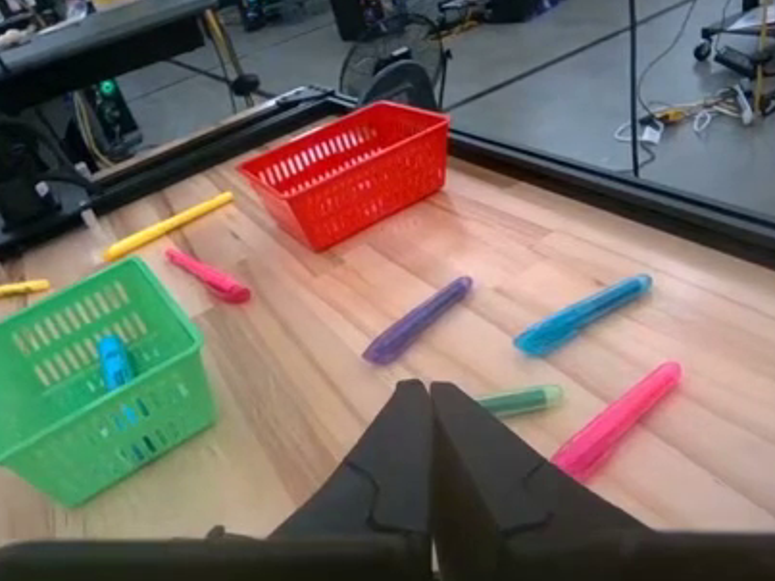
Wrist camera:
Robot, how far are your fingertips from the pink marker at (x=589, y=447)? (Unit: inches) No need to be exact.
7
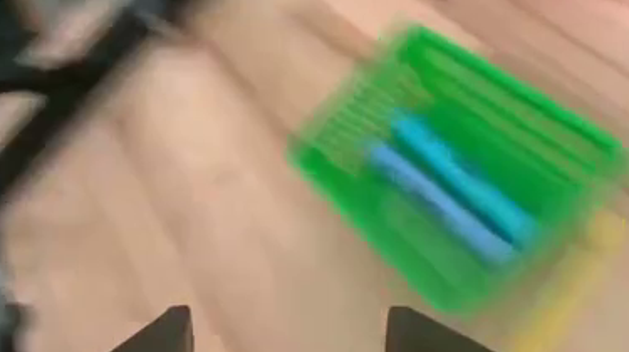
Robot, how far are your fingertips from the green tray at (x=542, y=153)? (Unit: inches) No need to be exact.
10
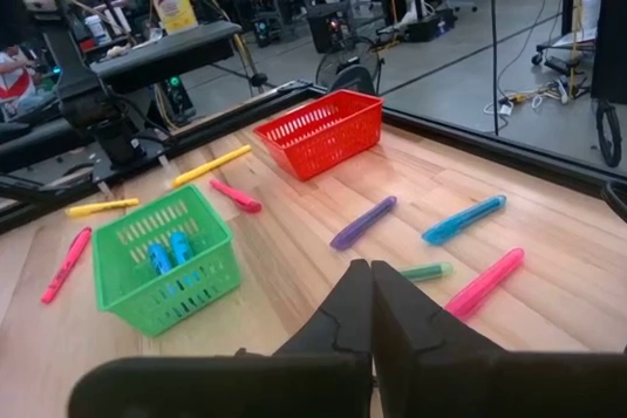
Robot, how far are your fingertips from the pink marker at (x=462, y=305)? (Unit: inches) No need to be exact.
7
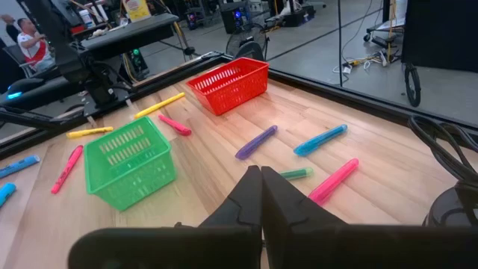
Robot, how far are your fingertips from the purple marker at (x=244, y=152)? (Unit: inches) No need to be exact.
10
